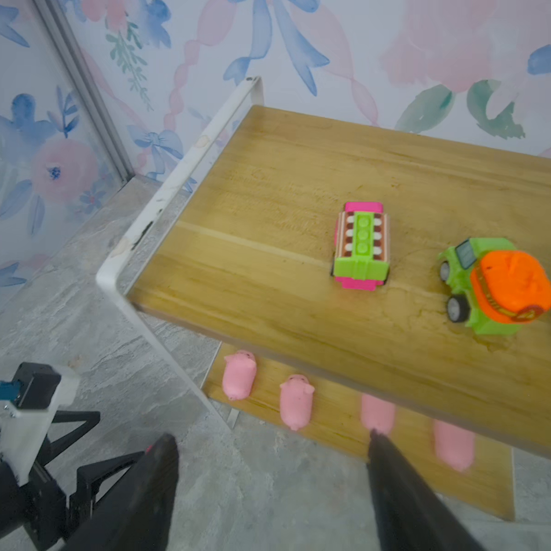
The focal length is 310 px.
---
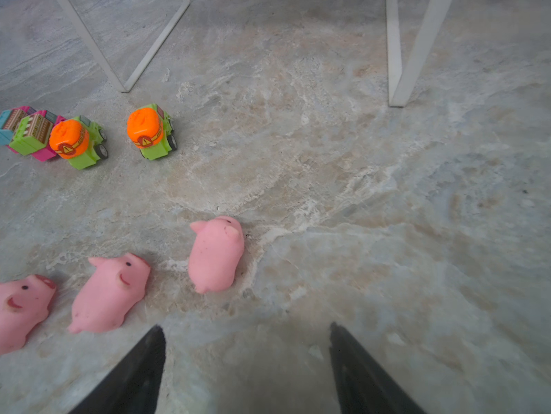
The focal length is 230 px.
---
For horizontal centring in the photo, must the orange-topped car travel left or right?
Right
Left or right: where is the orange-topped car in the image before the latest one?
Right
